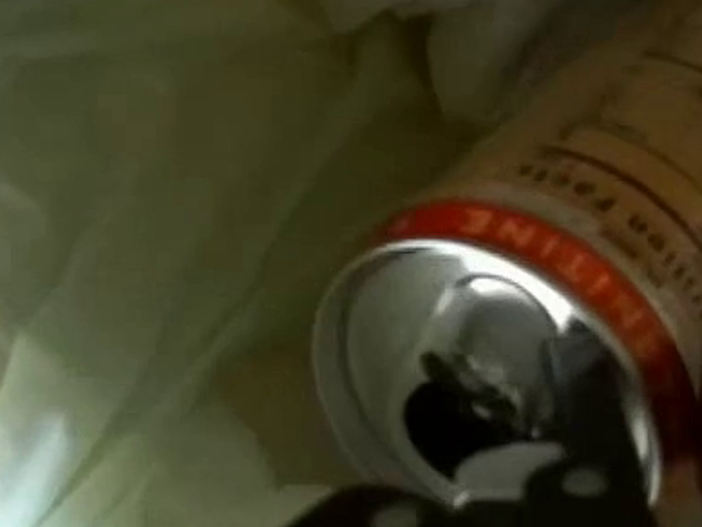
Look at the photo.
By my estimate, the spot at (404, 482) is 180 mm from the camera.
Going straight from the spot at (462, 412) to the spot at (227, 488) covers 32 mm.
Of the spot at (89, 450) and the beverage can at (659, 162), the one in front from the camera's view is the spot at (89, 450).
The range from the camera to the spot at (433, 375) is 174 mm.
The camera is separated from the spot at (227, 488) by 171 mm.
In this photo, of the spot at (402, 0) and the spot at (664, 261), the one closer to the camera is the spot at (664, 261).
